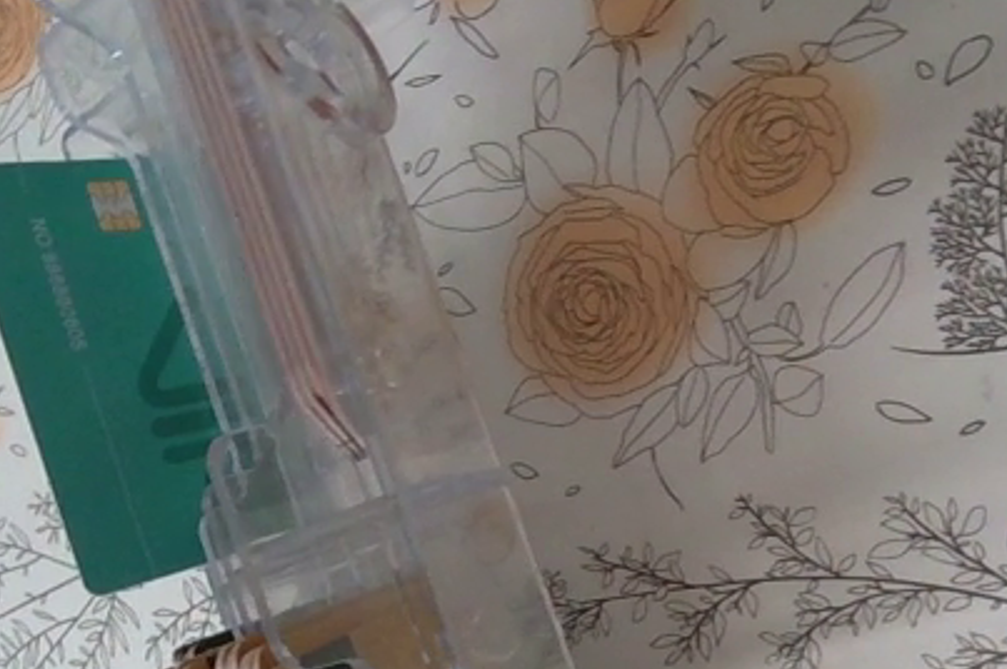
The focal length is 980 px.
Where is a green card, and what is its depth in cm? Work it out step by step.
Position in the image: (61, 238)
Edges: (37, 162), (173, 569)
Size in the image = √((173 − 37)² + (569 − 162)²) = 429 px
Actual size ≈ 8.3 cm
Depth = focal length × actual size / size in the image = 980 × 8.3 / 429 = 19.0 cm
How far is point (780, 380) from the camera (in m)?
0.172
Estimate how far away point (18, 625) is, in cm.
26.4
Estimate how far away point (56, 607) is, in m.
0.257
